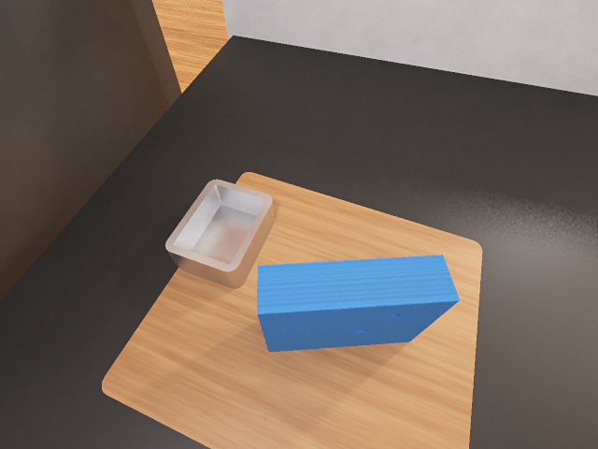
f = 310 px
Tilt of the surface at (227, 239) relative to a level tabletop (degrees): 0
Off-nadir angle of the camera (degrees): 34
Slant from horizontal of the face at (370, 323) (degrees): 90
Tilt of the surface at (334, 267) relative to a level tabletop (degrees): 0
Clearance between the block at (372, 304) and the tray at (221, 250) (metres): 0.042
